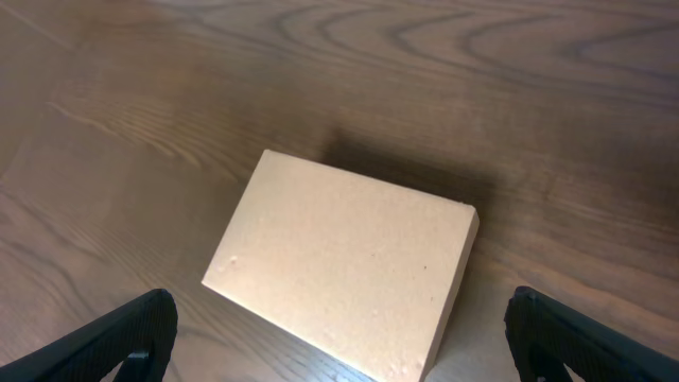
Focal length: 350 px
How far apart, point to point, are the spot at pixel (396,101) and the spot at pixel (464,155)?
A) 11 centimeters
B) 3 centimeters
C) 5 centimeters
A) 11 centimeters
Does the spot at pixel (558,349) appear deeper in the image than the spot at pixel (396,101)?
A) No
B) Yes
A) No
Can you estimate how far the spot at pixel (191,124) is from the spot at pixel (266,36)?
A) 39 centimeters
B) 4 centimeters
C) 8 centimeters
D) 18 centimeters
D) 18 centimeters
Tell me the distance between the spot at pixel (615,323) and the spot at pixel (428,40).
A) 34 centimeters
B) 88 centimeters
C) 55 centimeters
A) 34 centimeters
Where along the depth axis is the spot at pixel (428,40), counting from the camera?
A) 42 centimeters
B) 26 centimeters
A) 42 centimeters
